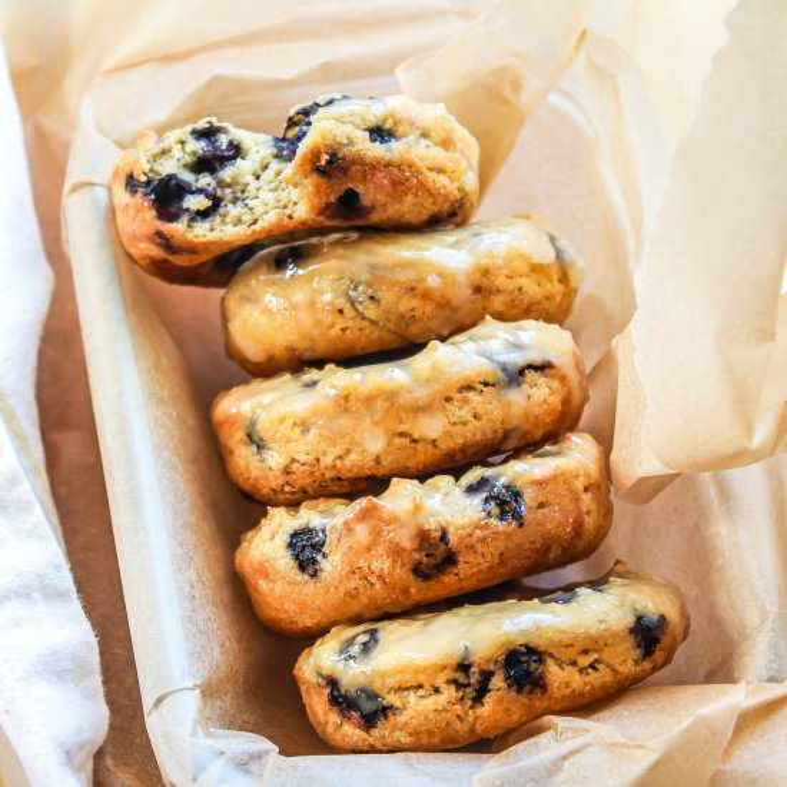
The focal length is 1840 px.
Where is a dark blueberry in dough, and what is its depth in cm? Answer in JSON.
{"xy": [299, 128], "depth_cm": 39.3}
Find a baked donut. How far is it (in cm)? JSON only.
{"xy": [487, 664], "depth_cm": 35.2}
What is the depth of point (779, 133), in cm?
33.9
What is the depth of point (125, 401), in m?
0.397
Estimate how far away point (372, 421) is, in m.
0.375
